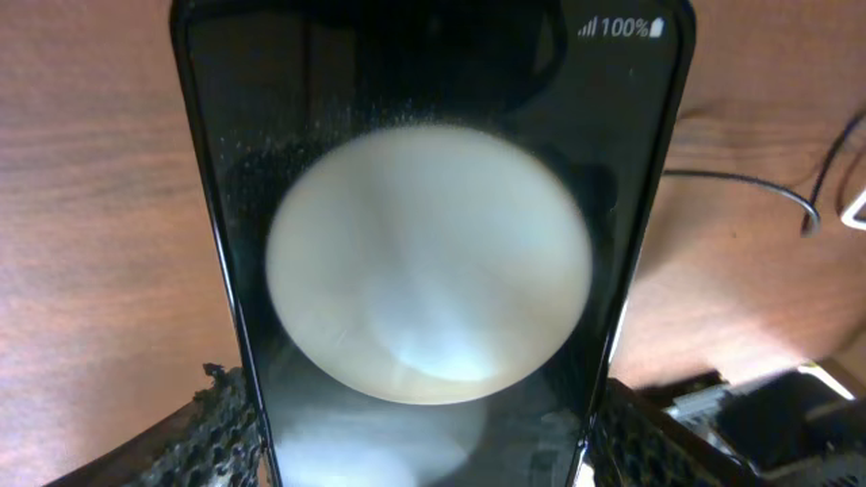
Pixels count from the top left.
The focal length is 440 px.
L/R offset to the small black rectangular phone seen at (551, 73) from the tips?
Probably 0.018 m to the right.

